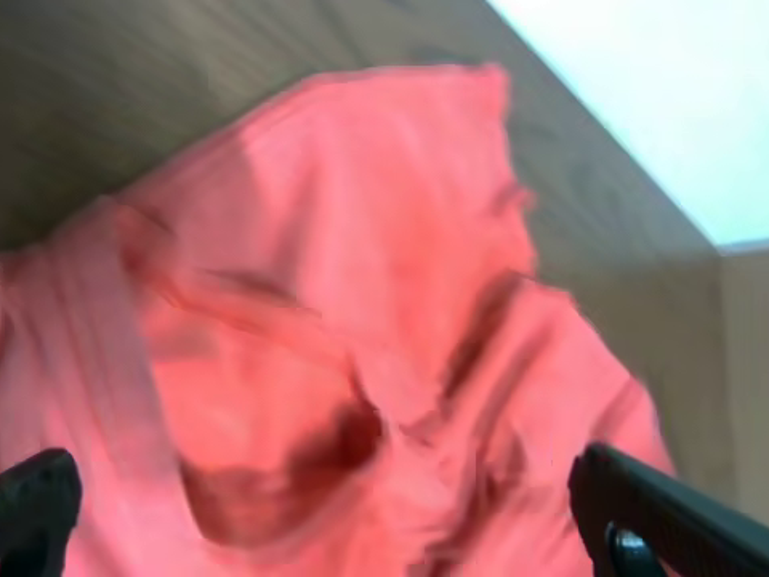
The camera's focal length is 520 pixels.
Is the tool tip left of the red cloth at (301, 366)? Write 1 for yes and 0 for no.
0
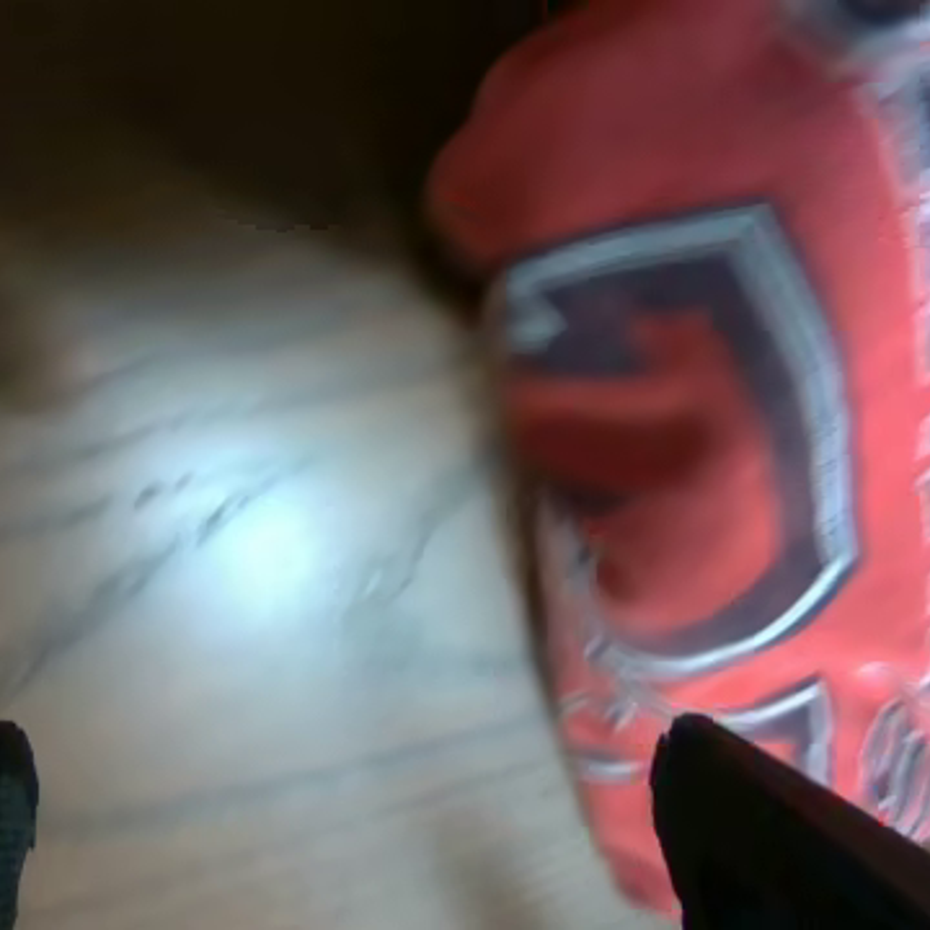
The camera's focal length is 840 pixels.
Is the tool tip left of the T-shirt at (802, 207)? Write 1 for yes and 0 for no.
1
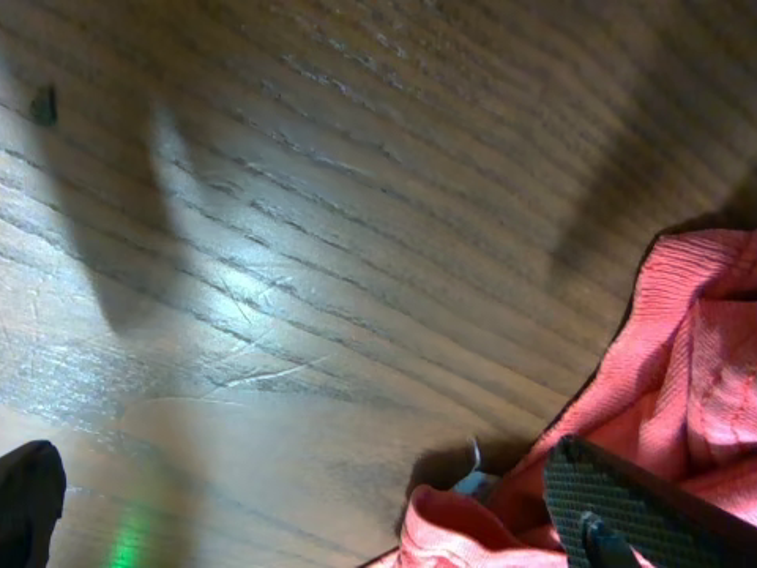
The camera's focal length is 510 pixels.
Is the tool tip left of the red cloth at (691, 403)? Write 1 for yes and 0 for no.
1
